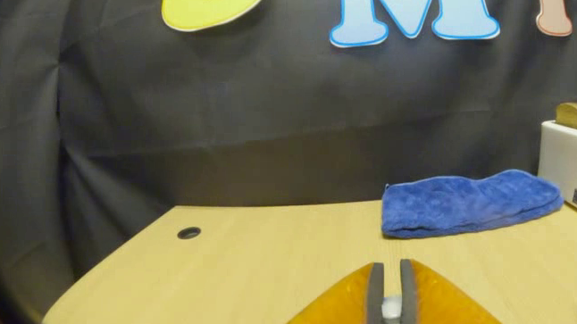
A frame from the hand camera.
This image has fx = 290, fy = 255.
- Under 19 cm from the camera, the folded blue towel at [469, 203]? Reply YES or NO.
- NO
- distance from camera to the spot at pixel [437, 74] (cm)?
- around 51.6 cm
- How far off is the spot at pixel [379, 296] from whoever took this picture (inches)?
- around 4.0 in
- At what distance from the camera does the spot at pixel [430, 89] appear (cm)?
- around 52.9 cm
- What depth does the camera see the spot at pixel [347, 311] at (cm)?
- around 9.5 cm
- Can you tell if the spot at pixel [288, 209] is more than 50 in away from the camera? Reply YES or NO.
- NO
